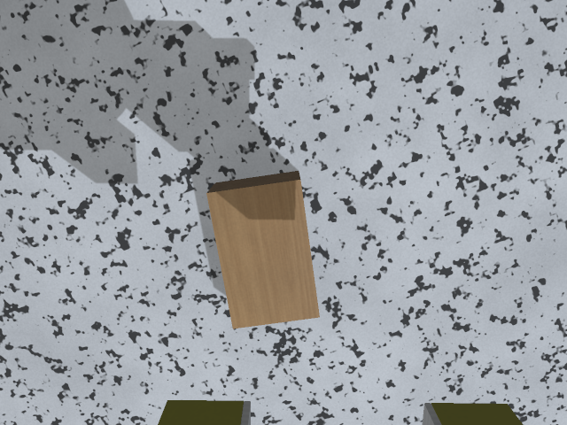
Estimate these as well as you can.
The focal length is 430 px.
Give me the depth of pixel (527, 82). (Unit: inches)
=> about 5.9 in
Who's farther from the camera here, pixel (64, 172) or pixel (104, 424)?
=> pixel (104, 424)
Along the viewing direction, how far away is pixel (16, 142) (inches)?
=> about 6.1 in
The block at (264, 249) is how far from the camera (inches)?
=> about 5.7 in
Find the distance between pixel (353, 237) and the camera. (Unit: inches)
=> about 6.4 in
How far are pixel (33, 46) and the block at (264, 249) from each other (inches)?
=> about 4.1 in
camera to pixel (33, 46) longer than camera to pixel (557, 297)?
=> no
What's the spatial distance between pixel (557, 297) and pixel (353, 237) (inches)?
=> about 3.3 in
